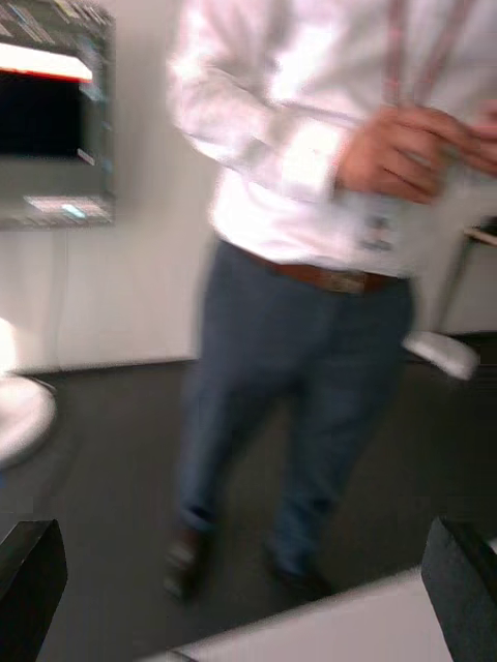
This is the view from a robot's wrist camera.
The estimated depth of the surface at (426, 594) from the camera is 437 millimeters.
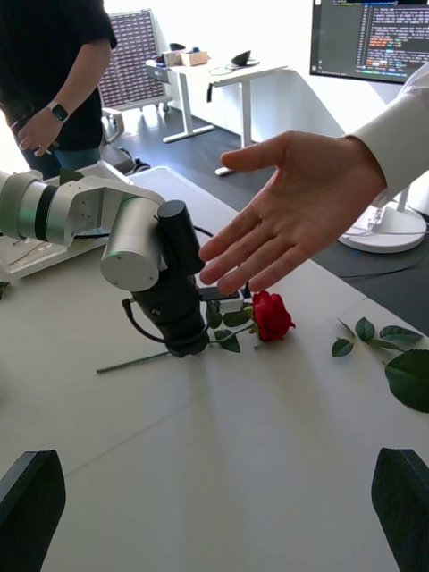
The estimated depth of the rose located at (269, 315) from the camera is 570 millimeters.
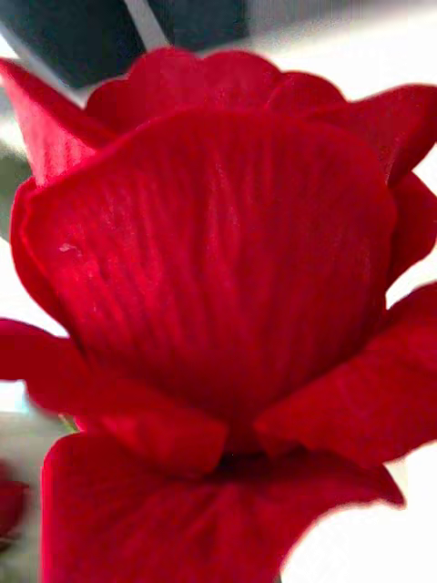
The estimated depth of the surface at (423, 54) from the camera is 257 millimeters.
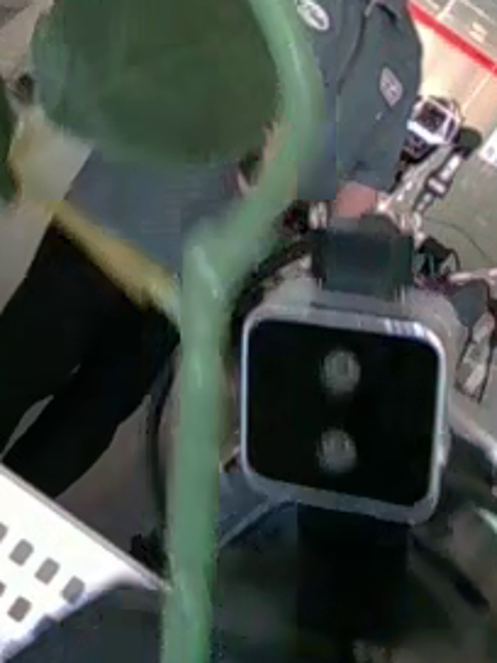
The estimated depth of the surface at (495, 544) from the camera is 289 millimeters.
